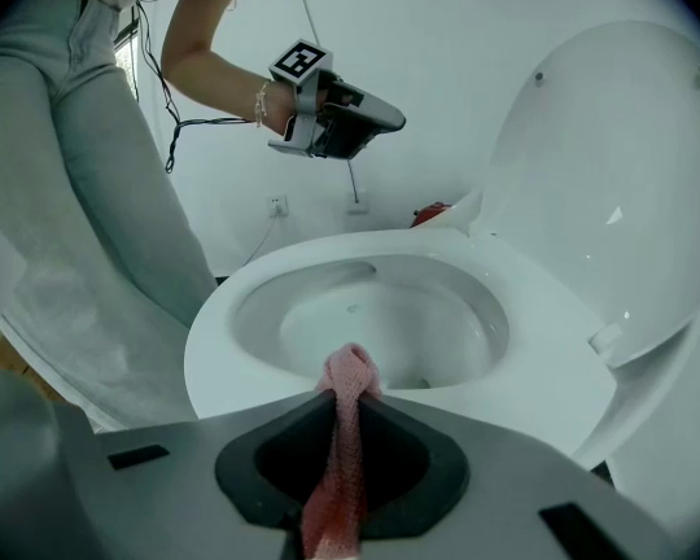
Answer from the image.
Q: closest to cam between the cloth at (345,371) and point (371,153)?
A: cloth at (345,371)
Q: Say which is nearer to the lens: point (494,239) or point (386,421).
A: point (386,421)
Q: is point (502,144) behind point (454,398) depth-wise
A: yes
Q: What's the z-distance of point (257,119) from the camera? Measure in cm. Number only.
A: 22.3
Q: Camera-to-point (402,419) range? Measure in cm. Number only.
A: 6.8
